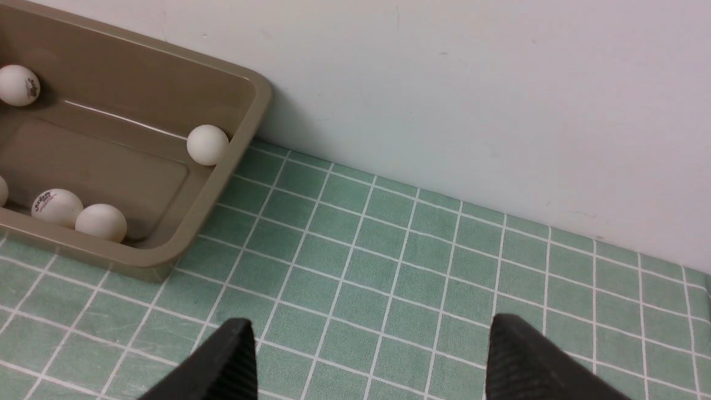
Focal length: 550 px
1. Quick one: the spot at pixel x=310, y=66 or the spot at pixel x=73, y=349, which is farther out from the camera?
the spot at pixel x=310, y=66
2. Using depth, how far is the spot at pixel x=73, y=349 from the spot at pixel x=454, y=270? Use mm.
341 millimetres
3. Tell me the distance between the camera and the spot at pixel x=153, y=240. Use mm.
505 millimetres
4. Compared to the spot at pixel x=54, y=217, how much farther from the lens is the spot at pixel x=454, y=270? Use mm.
81 millimetres
5. Camera distance of the spot at pixel x=475, y=61? Use mm.
473 millimetres
6. Depth reading at the spot at pixel x=88, y=51? Use mm.
540 millimetres
7. Distance, the spot at pixel x=153, y=240 to the spot at pixel x=310, y=66? Use mm.
215 millimetres
